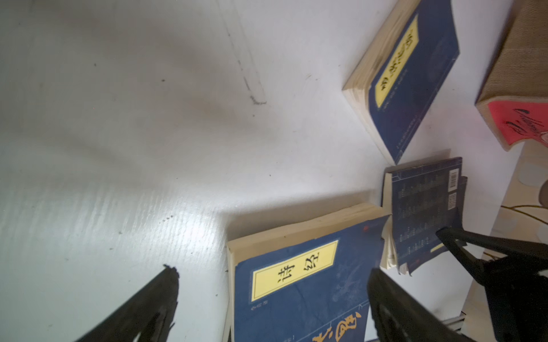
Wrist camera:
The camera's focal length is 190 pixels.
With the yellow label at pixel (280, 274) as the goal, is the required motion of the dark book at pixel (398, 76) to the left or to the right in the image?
Left.

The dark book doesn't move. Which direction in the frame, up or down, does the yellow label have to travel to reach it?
Up.

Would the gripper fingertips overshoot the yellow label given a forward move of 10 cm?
Yes.

